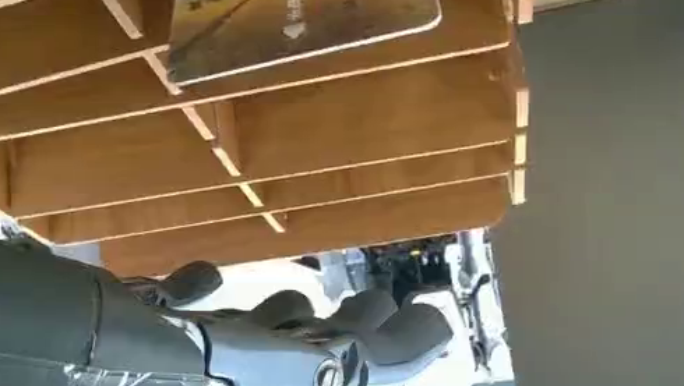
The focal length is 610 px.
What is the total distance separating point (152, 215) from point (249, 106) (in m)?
0.07

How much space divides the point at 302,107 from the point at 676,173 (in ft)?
0.71

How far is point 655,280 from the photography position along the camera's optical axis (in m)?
0.31

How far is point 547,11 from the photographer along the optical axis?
390 mm

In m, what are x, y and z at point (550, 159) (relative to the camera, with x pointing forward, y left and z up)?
(0.349, -0.116, 0.019)

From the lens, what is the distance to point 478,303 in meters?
2.33

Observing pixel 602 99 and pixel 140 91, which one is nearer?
pixel 140 91

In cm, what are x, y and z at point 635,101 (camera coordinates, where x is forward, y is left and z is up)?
(35.0, -16.4, 5.2)

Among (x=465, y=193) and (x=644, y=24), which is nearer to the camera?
(x=465, y=193)

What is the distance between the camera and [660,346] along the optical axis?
11.67 inches

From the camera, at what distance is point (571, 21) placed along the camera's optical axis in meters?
0.38

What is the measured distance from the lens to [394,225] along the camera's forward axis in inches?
10.47

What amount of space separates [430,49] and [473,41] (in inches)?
0.48

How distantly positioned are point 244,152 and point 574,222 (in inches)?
7.61

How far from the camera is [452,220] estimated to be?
0.26 m

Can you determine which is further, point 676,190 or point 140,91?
point 676,190

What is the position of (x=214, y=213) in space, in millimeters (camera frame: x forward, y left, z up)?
(249, 53, -9)

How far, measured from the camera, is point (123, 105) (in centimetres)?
18.5

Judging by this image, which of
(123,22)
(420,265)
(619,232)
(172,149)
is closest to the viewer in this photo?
(123,22)

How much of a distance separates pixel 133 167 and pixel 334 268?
6.279 ft

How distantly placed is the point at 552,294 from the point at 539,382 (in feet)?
0.14

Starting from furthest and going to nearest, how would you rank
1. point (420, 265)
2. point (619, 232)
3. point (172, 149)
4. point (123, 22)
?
point (420, 265) > point (619, 232) > point (172, 149) > point (123, 22)

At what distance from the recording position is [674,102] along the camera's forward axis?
345 mm
